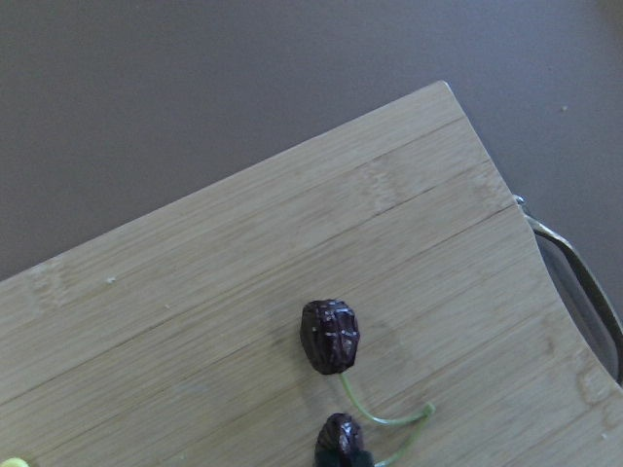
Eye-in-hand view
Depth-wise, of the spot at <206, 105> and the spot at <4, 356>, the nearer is the spot at <4, 356>.
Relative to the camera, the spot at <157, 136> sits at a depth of 20.0 cm.
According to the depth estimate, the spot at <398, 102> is 20.5 cm from the camera.
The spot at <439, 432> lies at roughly 18.1 cm from the camera.
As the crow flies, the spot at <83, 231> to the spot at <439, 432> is 16.8 cm.
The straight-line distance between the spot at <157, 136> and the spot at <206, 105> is 2.6 cm.
